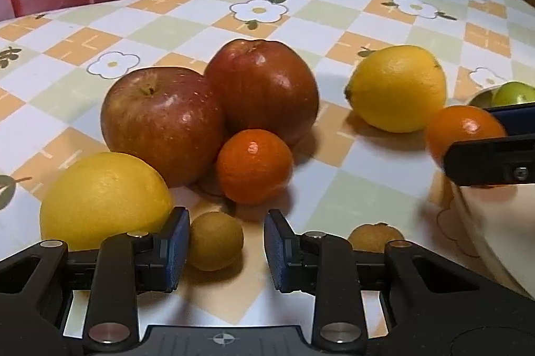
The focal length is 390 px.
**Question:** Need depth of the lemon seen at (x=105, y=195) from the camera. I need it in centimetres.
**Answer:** 14.3 cm

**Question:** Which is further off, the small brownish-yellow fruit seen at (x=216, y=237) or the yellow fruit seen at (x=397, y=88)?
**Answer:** the yellow fruit

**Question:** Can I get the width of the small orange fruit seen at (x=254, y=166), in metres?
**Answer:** 0.038 m

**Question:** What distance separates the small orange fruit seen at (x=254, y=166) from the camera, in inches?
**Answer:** 7.3 in

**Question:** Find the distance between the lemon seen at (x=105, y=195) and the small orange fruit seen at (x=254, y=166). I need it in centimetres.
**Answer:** 7.2 cm

